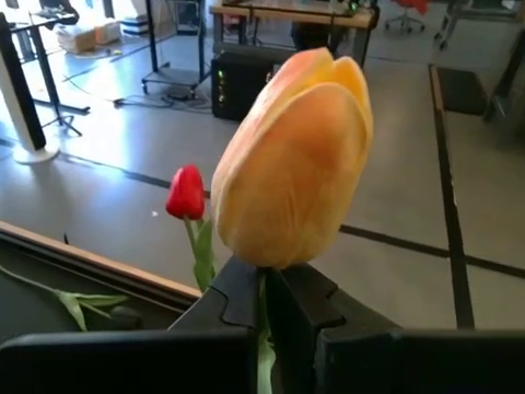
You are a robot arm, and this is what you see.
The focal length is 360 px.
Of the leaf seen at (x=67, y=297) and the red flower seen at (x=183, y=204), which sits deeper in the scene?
The leaf
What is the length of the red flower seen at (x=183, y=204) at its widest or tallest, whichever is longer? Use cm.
Around 4.3 centimetres
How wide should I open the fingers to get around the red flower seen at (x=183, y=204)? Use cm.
Around 2.7 centimetres
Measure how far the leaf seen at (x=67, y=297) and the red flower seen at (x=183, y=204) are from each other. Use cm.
Around 34.7 centimetres
